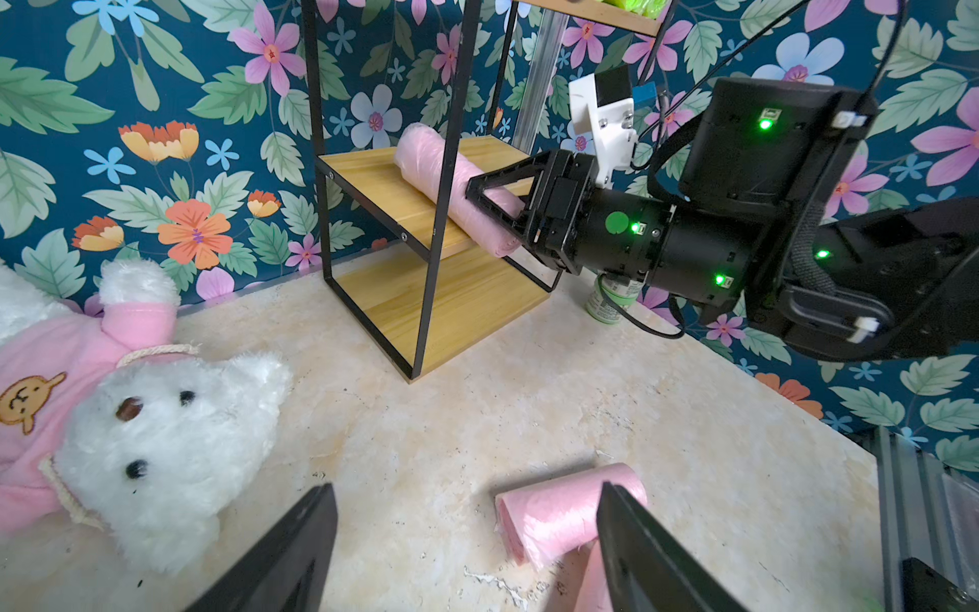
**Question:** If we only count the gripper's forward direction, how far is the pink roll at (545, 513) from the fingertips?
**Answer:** 12.3 cm from the fingertips.

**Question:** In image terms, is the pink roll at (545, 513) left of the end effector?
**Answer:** No.

